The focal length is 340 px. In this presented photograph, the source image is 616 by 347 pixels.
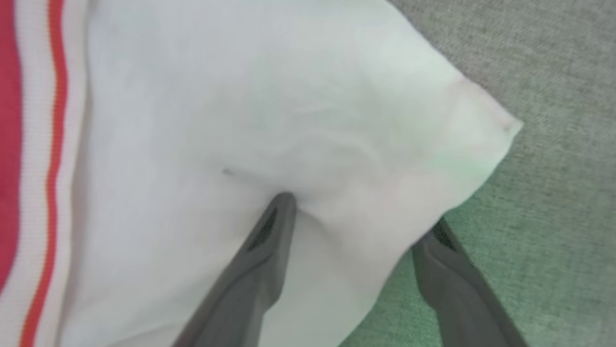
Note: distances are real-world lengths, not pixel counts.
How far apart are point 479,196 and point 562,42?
5.4 centimetres

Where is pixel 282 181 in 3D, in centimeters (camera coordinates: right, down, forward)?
(-0.7, 0.2, 10.0)

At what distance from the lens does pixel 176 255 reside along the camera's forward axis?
0.336 feet

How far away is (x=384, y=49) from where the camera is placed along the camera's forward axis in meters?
0.092

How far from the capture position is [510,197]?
0.325ft

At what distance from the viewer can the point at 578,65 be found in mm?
95

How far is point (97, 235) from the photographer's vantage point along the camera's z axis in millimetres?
105

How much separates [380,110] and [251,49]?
0.131 feet

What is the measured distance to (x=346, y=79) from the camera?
0.305ft

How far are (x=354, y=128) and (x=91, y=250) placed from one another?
0.268 feet

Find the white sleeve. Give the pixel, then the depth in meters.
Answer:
[259,87], 0.096 meters

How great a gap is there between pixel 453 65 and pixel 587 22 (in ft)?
0.151

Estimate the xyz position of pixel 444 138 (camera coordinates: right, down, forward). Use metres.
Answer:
(0.037, -0.009, 0.090)

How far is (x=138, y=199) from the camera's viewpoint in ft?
0.339

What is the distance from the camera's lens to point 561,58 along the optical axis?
9.5 centimetres
